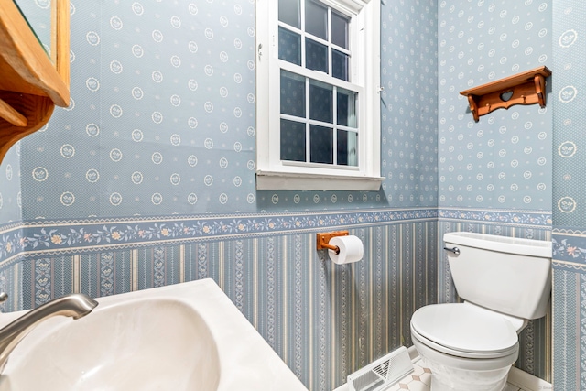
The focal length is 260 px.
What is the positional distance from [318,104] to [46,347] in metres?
1.28

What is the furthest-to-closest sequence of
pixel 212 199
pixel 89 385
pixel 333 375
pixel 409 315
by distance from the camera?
pixel 409 315 > pixel 333 375 > pixel 212 199 > pixel 89 385

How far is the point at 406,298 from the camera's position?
64.3 inches

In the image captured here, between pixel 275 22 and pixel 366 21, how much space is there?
595mm

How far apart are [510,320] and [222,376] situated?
4.94 feet

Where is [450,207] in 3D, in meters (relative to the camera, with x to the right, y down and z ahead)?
(1.05, 0.08, 1.76)

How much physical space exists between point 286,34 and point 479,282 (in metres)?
1.59

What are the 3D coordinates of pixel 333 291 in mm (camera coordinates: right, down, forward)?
(202, 477, 1299)

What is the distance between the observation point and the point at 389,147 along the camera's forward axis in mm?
1528

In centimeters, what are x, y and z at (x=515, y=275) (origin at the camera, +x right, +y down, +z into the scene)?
(107, 38, 126)

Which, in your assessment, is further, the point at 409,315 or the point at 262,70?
the point at 409,315

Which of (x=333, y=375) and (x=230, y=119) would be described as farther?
(x=333, y=375)

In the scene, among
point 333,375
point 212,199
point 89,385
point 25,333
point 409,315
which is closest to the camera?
point 25,333

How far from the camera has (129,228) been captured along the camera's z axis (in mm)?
839

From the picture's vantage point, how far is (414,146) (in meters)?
1.66

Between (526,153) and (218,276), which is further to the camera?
(526,153)

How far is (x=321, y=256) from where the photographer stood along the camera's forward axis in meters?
1.26

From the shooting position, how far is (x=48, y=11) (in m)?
0.45

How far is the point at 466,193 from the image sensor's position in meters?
1.67

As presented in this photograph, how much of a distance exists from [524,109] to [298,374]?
1.80 metres

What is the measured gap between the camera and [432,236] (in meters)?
1.78

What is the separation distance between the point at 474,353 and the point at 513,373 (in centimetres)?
78

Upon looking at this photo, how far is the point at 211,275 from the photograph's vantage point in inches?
38.1
